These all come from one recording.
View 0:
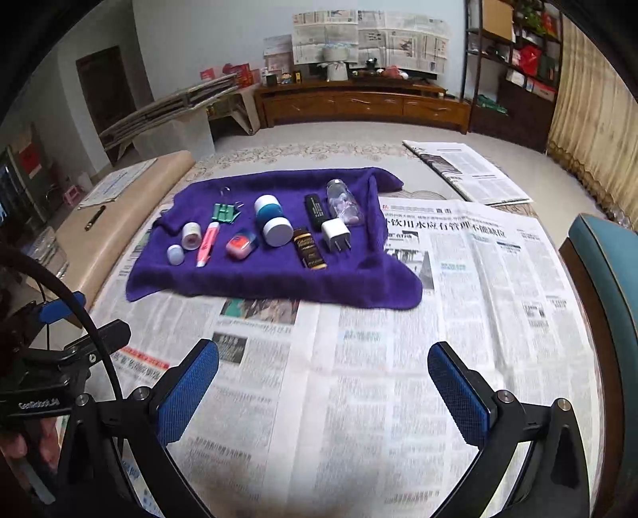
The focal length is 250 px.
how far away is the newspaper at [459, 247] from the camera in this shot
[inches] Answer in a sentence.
I'd estimate 11.5 inches.
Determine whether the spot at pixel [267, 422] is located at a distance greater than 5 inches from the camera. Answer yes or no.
yes
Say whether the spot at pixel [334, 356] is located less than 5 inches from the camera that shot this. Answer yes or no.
no
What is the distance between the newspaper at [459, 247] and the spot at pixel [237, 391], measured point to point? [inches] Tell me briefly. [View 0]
About 12.4 inches.
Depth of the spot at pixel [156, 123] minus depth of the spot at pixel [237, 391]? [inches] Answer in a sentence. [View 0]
It's 31.3 inches farther away.
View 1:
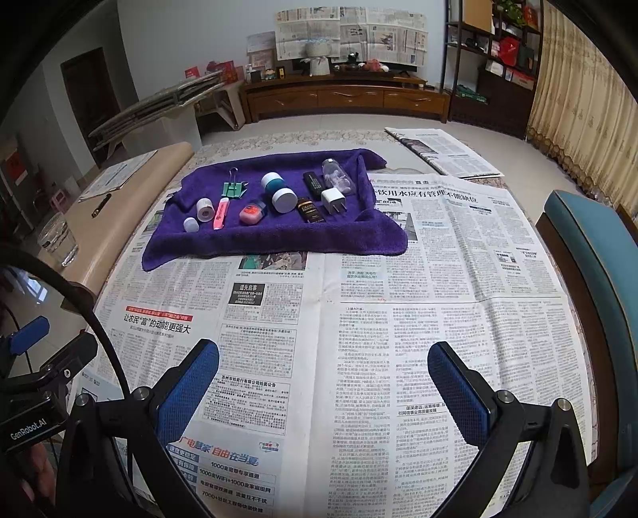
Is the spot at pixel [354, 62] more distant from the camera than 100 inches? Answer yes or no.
no
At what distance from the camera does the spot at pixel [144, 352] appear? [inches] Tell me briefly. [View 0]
Somewhere near 9.1 inches.
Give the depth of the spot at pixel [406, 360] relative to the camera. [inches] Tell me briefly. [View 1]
Close to 8.9 inches.
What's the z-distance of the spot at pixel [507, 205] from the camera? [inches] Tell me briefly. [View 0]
Roughly 13.8 inches from the viewpoint.
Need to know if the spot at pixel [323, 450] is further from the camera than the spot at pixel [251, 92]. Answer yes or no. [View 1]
no
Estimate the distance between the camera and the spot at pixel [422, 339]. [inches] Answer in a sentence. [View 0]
It's roughly 8.8 inches from the lens.
